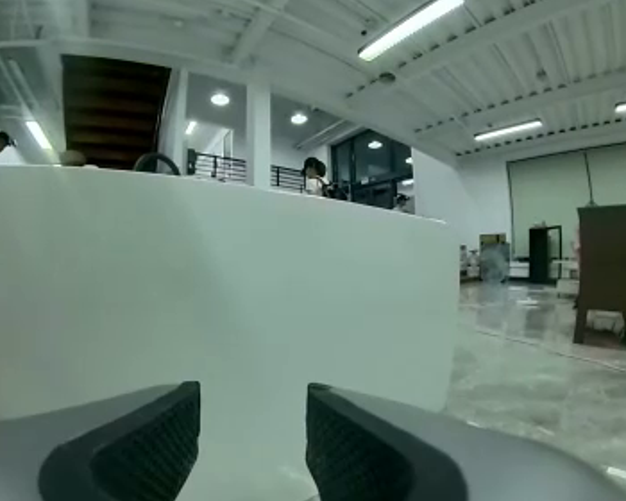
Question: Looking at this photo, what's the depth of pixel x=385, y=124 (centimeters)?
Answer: about 441.9 cm

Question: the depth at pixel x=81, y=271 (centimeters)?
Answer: about 20.6 cm

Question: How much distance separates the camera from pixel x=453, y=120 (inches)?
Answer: about 176.6 in

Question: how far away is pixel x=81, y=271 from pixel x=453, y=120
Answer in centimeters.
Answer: about 560.4 cm

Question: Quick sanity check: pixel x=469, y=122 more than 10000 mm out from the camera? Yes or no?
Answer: no

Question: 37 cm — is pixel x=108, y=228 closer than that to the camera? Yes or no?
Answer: yes

